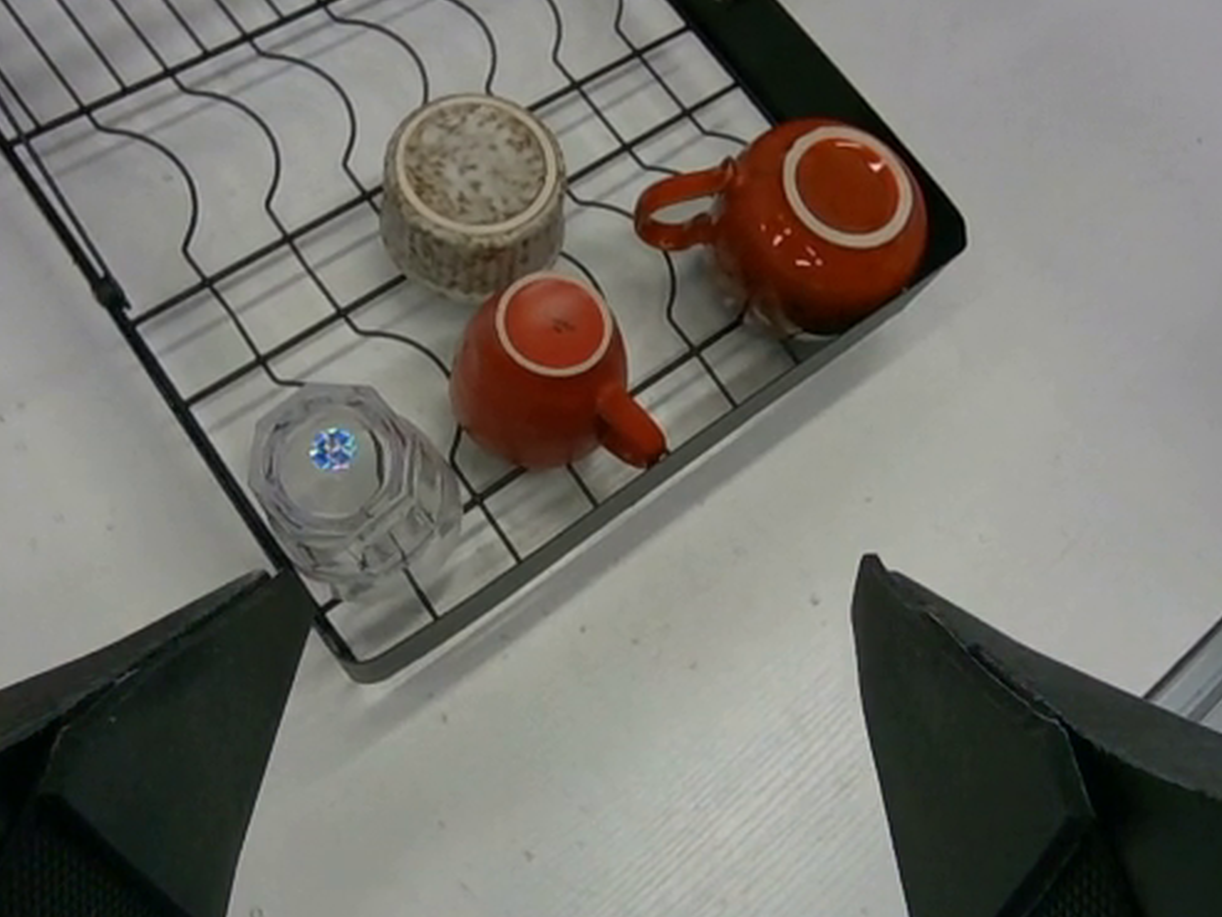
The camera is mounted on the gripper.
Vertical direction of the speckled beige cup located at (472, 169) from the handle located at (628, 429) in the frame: up
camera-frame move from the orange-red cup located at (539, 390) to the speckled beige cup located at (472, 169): 27 millimeters to the left, 83 millimeters up and 36 millimeters forward
